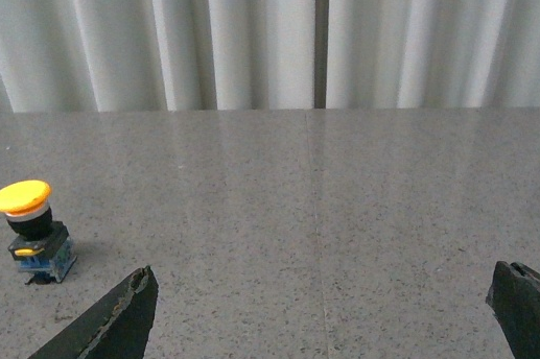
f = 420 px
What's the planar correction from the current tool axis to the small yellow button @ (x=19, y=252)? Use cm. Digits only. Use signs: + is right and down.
(-19.6, 12.2)
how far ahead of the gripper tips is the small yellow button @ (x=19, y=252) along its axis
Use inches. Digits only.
6.2
